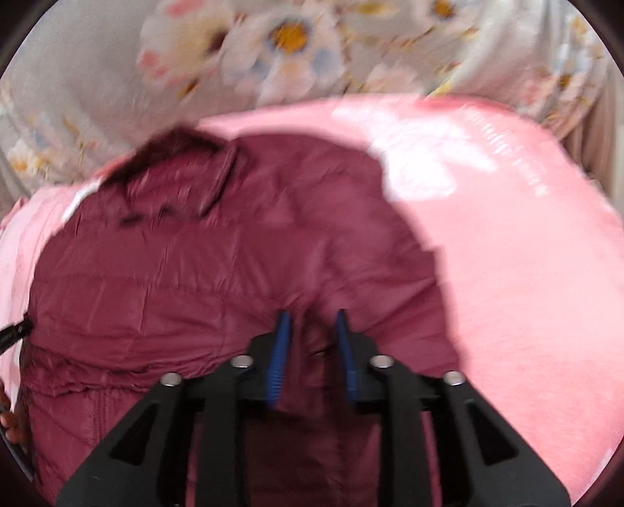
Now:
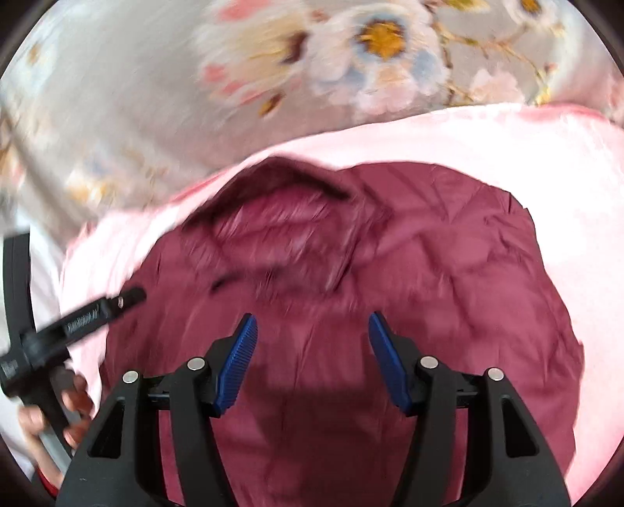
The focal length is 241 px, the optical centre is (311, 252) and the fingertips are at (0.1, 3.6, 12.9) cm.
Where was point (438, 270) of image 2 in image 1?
[282, 188]
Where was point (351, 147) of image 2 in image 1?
[247, 124]
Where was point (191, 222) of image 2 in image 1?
[108, 182]
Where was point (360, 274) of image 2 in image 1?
[224, 202]
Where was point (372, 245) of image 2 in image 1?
[238, 183]
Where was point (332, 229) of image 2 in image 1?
[209, 172]
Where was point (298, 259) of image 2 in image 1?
[182, 197]
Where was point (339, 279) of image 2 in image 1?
[208, 206]
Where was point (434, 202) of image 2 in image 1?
[292, 155]
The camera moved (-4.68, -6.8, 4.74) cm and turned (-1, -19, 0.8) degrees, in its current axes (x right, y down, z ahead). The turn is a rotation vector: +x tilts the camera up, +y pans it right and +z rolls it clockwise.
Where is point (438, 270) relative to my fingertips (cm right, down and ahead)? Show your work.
In image 1: (282, 188)
Lens distortion: large, but it has little effect on this depth
With the camera's turn undone = (282, 188) rotated by (1, 19, -0.8) degrees = (362, 182)
Disparity in y = 182 - 270 = -88 px
Pixels from centre = 182 - 252 = -70 px
Depth = (focal length · move down - pixels from centre · move ahead) / disparity = (241 · (-6.8) - (-70) · 4.74) / (-88) = (-1638.8 - (-331.8)) / (-88) = -1307 / (-88) = 14.9 cm
Right of the camera ≈ 8.7 cm
Down from the camera ≈ 1.2 cm
Offset = (right, down, depth) - fingertips = (8.7, 1.2, 14.9) - (0.1, 3.6, 12.9) = (8.6, -2.4, 2.0) cm
Between the fingers? no
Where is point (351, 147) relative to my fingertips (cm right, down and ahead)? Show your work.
In image 1: (247, 124)
Lens distortion: too large to triangulate
Depth ≈ 30.6 cm
Right of the camera ≈ 5.5 cm
Down from the camera ≈ -14.5 cm
Offset = (right, down, depth) - fingertips = (5.5, -14.5, 30.6) - (0.1, 3.6, 12.9) = (5.4, -18.1, 17.7) cm
Between the fingers? no
